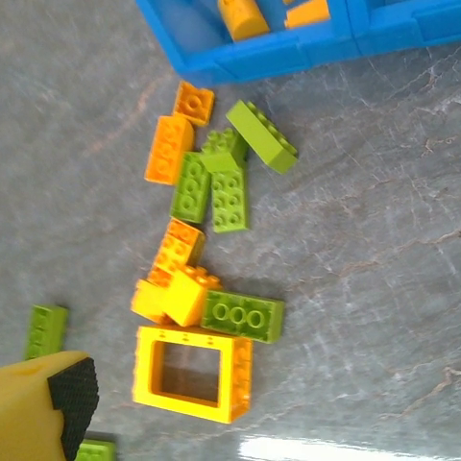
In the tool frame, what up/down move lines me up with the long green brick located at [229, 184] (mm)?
39 millimeters down.
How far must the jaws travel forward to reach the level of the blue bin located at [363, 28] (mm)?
About 215 millimeters.
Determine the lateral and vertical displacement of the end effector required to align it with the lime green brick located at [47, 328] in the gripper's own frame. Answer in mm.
246 millimeters to the left, 197 millimeters down.
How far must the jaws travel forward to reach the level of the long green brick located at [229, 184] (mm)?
About 246 millimeters.
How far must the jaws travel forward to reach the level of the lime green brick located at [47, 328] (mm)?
About 239 millimeters.
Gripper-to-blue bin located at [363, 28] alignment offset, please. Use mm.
57 millimeters to the right, 83 millimeters up.
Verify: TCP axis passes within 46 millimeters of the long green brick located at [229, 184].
No.
